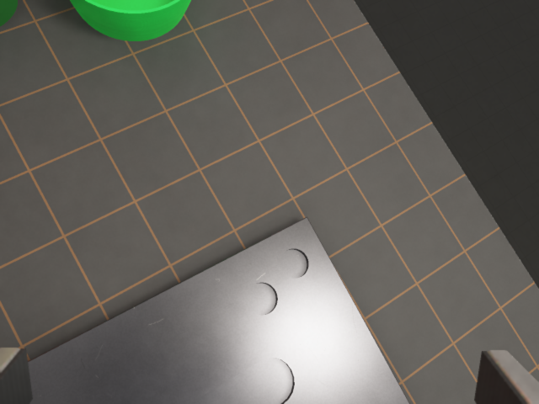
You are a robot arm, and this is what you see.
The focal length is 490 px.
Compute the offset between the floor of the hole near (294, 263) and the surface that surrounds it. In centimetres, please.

0.3

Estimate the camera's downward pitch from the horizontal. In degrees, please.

71

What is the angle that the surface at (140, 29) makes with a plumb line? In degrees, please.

11

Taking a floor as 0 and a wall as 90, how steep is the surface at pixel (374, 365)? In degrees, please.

0

